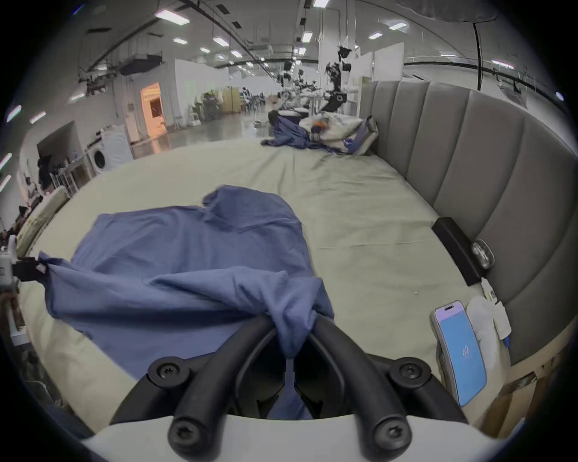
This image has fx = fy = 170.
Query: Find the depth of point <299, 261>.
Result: about 238 mm
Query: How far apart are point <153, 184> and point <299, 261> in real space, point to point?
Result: about 551 mm
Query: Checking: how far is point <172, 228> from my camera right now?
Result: about 281 mm
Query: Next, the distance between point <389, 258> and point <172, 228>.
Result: about 391 mm
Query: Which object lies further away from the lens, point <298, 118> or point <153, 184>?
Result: point <298, 118>
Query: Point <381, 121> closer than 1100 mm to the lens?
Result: yes
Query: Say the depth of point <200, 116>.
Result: about 4845 mm
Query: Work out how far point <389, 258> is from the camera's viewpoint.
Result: about 248 mm
